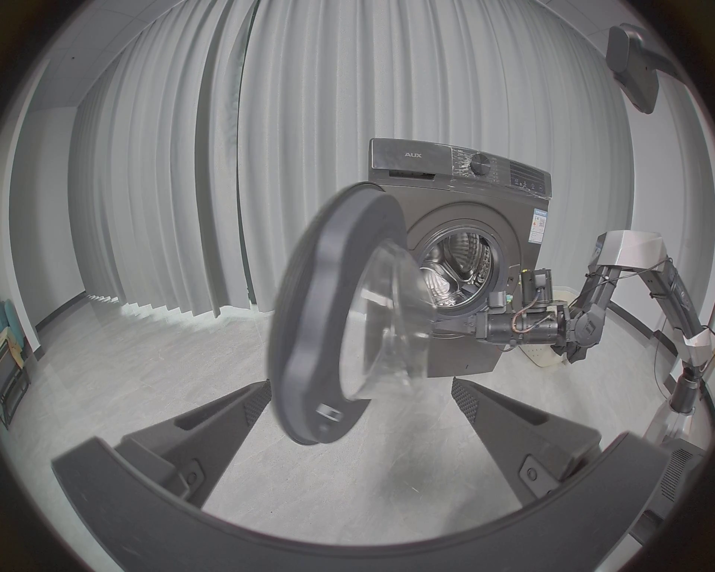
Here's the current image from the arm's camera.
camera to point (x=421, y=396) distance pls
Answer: Around 68.2 centimeters.
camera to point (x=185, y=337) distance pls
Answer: Around 91.9 centimeters.
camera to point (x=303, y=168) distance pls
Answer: Around 92.8 centimeters.
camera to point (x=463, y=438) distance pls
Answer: Around 50.2 centimeters.
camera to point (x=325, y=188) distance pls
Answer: Around 93.9 centimeters.
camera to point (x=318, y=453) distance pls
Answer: Around 48.1 centimeters.
